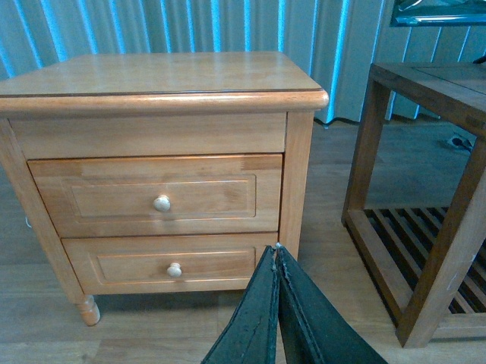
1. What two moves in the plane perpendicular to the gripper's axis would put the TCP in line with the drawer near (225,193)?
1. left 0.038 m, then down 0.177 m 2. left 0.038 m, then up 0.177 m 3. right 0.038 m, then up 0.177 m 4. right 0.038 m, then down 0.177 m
1
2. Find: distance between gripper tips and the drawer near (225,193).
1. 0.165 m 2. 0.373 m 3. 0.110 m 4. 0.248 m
2
